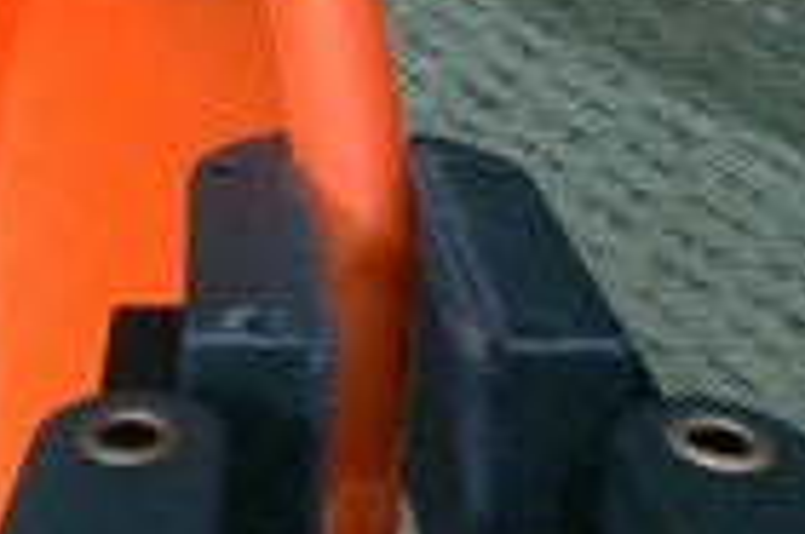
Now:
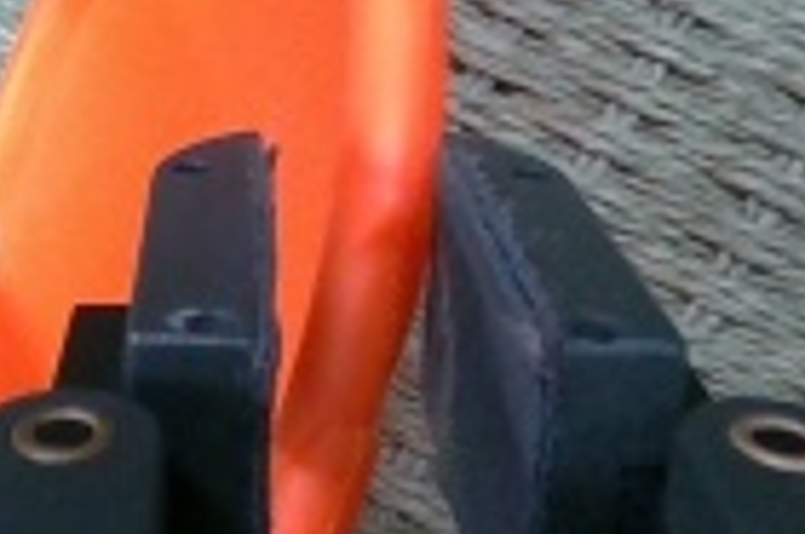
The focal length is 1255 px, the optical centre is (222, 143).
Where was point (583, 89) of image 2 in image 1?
hidden
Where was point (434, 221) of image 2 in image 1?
on the gripper
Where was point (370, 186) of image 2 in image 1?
moved
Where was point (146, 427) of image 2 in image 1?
on the gripper
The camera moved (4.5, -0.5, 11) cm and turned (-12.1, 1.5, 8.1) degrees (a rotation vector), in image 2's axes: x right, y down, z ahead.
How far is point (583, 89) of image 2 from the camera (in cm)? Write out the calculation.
Match in image 1: hidden, so can't triangulate
Estimated depth ≈ 21.8 cm
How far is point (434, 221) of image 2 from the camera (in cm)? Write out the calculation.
Match in image 1: it moves with the camera, so can't triangulate
Estimated depth ≈ 9.5 cm
